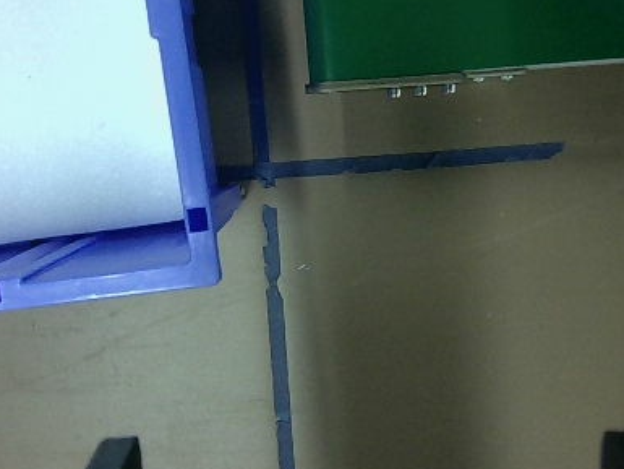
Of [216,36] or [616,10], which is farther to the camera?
[216,36]

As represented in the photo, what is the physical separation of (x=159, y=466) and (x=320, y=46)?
0.28 metres

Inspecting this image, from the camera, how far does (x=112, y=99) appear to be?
1.372ft

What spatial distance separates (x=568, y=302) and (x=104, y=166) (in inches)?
11.43

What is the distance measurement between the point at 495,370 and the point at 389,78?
20.3cm

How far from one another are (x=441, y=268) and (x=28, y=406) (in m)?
0.28

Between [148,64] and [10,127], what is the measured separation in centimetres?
8.6

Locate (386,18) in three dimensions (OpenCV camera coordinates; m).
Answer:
(0.038, -0.110, 0.376)

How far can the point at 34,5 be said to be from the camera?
412 millimetres

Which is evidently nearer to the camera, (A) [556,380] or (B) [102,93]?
(B) [102,93]

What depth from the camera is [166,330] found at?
47.4 centimetres

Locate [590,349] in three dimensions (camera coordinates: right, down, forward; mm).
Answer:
(173, 71, 471)

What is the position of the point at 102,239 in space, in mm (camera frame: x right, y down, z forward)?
(-113, 2, 407)

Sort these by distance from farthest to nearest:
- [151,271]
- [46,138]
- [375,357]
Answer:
[375,357], [46,138], [151,271]

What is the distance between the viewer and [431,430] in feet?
1.58

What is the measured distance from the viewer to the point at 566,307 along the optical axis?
1.535 feet

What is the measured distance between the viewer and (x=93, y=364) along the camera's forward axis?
0.48 m

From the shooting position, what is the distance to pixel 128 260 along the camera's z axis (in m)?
0.35

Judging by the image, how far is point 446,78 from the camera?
1.271 feet

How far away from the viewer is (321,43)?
0.38 metres

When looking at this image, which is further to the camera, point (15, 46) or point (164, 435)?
point (164, 435)

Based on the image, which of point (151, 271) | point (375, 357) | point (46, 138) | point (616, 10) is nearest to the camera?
point (151, 271)

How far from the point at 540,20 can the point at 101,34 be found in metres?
0.24
